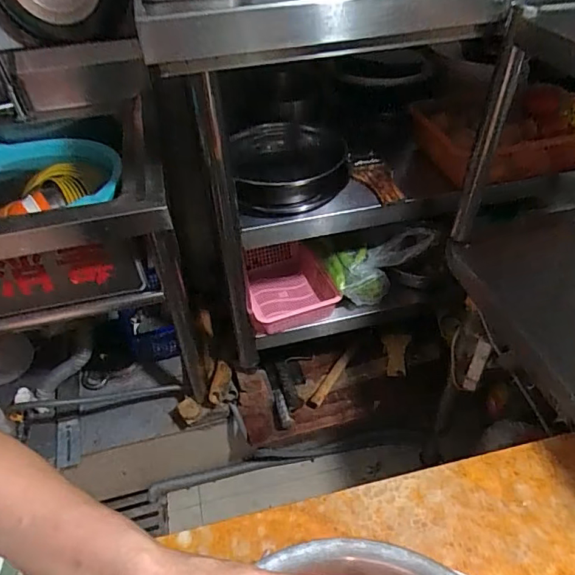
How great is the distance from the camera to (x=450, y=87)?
1024mm

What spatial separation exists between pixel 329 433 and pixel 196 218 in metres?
0.702

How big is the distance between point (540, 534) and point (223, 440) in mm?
927

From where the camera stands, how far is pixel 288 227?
0.861 m

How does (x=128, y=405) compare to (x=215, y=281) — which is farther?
(x=215, y=281)

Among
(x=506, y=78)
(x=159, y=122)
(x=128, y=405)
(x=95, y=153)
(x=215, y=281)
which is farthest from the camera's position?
(x=215, y=281)

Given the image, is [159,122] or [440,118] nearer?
[440,118]

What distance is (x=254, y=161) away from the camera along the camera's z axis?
3.218 ft

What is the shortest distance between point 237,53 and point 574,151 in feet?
2.180

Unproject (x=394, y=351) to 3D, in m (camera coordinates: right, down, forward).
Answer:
(0.285, 0.171, 1.288)

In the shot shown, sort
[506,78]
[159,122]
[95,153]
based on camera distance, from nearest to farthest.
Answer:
[506,78], [95,153], [159,122]

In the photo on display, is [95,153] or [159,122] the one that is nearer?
[95,153]

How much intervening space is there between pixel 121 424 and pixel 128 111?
0.746 m

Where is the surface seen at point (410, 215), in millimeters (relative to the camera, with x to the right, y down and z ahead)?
(228, -133, 896)

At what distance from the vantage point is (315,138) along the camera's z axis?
3.142ft

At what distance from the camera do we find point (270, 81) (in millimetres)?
1092

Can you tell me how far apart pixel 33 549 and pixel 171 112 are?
3.068 feet

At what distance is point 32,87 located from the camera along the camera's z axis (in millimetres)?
1003

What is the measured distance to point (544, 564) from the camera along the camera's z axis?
0.529 m

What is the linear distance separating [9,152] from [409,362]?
1.053 metres

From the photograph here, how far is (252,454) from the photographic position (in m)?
1.359

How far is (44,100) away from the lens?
1.020 meters

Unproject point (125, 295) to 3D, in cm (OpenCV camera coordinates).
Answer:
(-30.5, 1.4, 91.2)
